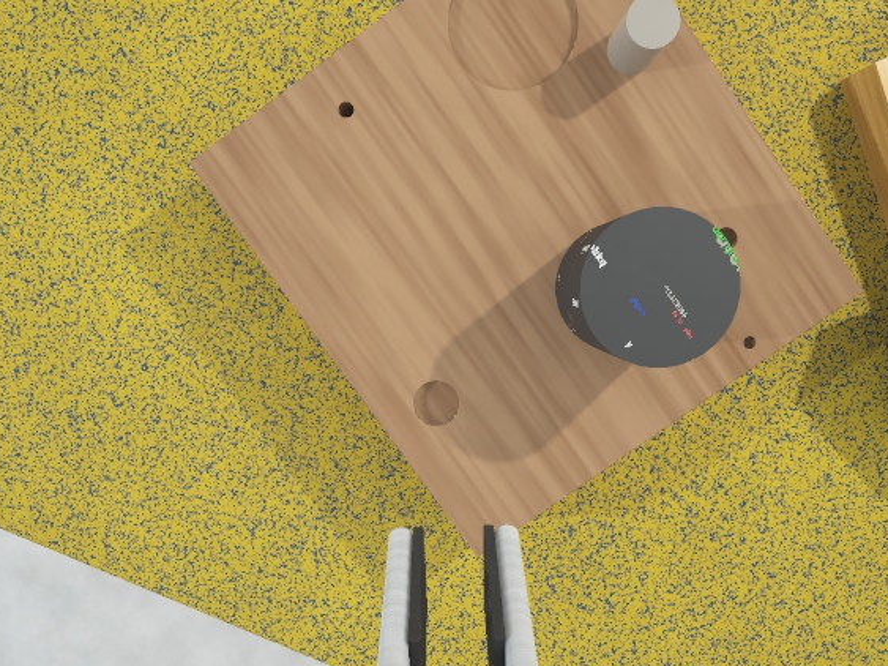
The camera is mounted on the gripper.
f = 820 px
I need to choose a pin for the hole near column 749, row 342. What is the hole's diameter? about 5 mm
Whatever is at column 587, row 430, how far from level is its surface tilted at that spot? about 0°
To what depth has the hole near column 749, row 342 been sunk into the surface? about 4 mm
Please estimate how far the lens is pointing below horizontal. about 87°
